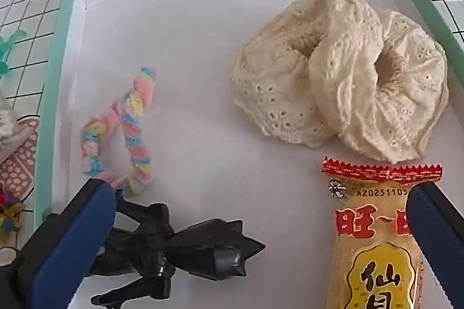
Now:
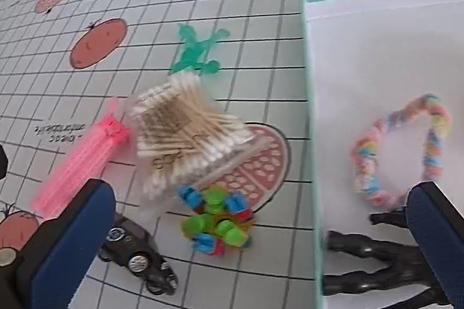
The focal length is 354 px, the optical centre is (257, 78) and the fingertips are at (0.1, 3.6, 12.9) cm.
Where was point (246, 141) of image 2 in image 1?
[12, 133]
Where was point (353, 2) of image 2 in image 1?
out of view
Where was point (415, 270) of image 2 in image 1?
[120, 257]
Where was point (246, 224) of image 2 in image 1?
[11, 209]
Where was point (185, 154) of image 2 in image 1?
out of view
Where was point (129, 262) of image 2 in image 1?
out of view
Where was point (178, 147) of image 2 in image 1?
out of view
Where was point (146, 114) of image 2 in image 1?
out of view
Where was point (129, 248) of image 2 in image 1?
out of view
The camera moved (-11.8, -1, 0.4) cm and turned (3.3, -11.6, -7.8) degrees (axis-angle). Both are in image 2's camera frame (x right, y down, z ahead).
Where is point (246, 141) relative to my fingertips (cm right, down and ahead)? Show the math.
Match in image 1: (12, 133)
Lens distortion: too large to triangulate
Depth by eye ≈ 21.3 cm
Right of the camera = (x − centre x) × depth / focal length = (246 − 257) × 21.3 / 354 = -0.7 cm
Down from the camera = (y − centre y) × depth / focal length = (141 − 78) × 21.3 / 354 = 3.8 cm
From the fingertips = (right, down, depth) − fingertips = (-0.7, 3.8, 21.3) − (0.1, 3.6, 12.9) = (-0.8, 0.2, 8.4) cm
Between the fingers? no
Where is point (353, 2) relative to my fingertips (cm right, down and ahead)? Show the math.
Match in image 1: out of view, so can't triangulate
Depth by eye ≈ 27.0 cm
Right of the camera ≈ 7.6 cm
Down from the camera ≈ -6.1 cm
From the fingertips = (right, down, depth) − fingertips = (7.6, -6.1, 27.0) − (0.1, 3.6, 12.9) = (7.5, -9.7, 14.1) cm
Between the fingers? no
